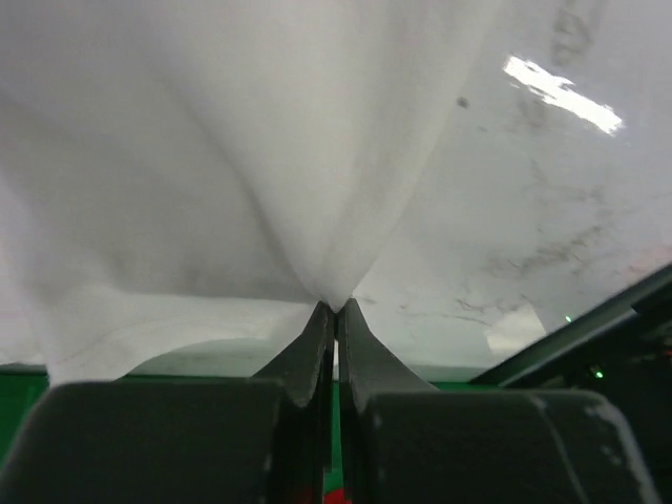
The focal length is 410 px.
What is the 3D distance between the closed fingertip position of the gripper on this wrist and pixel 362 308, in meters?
0.041

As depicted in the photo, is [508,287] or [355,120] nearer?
[355,120]

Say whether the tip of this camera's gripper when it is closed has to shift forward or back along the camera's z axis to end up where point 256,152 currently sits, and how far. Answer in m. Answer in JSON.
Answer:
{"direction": "back", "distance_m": 0.040}

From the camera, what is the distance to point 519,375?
29.5cm

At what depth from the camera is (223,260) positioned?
143 mm

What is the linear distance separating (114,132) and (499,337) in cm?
22.5

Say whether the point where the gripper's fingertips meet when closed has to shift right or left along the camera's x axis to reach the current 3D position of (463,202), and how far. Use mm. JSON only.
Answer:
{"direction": "right", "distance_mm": 43}

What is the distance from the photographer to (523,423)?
3.2 cm

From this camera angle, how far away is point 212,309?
0.165 meters

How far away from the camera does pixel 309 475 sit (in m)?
0.060

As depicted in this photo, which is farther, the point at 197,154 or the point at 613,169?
the point at 613,169

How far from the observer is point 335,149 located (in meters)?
0.113

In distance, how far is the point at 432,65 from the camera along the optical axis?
0.321ft

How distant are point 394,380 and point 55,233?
10.8 centimetres

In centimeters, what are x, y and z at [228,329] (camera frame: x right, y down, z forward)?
(-4.9, 3.3, 17.9)

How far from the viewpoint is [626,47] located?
10.4 cm

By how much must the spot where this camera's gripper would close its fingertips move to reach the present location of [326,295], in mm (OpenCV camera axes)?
(-5, -2, 17)

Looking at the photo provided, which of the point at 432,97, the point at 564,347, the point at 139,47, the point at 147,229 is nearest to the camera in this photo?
the point at 139,47

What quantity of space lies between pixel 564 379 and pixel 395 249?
0.219m

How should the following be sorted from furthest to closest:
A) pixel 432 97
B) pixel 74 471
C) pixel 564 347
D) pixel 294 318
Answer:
pixel 564 347
pixel 294 318
pixel 432 97
pixel 74 471

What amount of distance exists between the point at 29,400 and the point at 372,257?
6.10 inches

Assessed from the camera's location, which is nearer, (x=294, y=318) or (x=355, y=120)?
(x=355, y=120)

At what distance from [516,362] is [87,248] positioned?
0.872 feet

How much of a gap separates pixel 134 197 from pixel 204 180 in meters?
0.021

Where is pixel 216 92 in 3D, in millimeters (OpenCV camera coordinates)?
(-29, -37, 95)

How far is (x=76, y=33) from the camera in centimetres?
8.0

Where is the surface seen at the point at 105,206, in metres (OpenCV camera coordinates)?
(-0.067, -0.013, 0.116)
